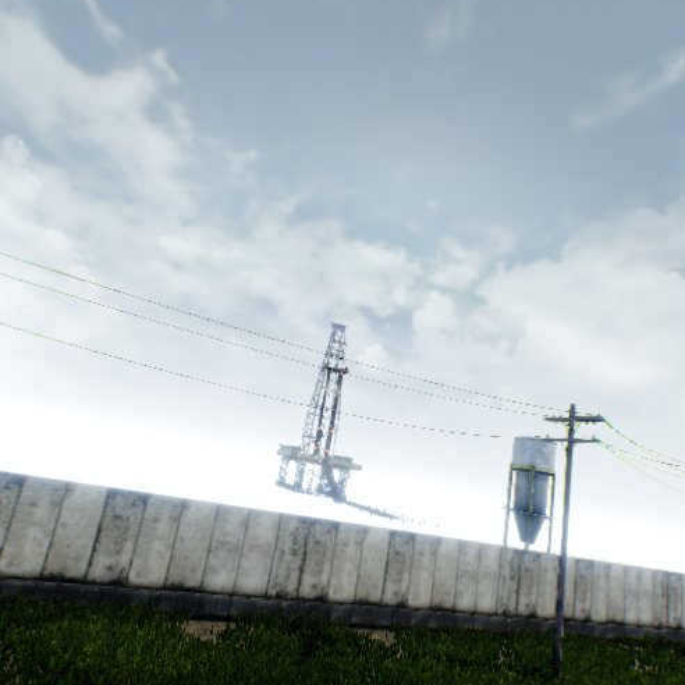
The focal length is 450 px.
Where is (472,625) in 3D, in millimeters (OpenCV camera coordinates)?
(5574, 12512, 19228)

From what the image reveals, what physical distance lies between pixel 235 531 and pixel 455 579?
10.2 m

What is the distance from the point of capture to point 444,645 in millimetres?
15862

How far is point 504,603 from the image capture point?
2025 cm

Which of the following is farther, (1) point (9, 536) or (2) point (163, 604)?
(2) point (163, 604)

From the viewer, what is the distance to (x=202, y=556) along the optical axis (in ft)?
48.6

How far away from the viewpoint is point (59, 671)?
9306 mm

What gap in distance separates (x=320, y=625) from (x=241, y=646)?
3.94 metres

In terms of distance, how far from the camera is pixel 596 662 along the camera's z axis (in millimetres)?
18330

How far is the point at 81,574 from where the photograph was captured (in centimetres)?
1310

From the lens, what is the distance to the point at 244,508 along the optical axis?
51.7 feet

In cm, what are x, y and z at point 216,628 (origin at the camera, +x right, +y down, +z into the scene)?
(-421, 959, 1400)

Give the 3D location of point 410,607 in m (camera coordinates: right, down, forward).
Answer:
(2.71, 11.11, 18.07)

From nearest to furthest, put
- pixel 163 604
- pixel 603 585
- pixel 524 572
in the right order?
pixel 163 604
pixel 524 572
pixel 603 585

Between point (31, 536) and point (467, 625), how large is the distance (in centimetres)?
1740

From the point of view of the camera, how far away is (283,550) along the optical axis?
635 inches

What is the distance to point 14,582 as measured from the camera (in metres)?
12.3

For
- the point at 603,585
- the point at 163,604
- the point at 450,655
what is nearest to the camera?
the point at 163,604

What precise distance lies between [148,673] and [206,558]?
498 centimetres

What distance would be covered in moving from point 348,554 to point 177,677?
831 cm

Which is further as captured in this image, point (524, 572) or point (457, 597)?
point (524, 572)

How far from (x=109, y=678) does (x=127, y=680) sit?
481 millimetres

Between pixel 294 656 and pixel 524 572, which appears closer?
pixel 294 656
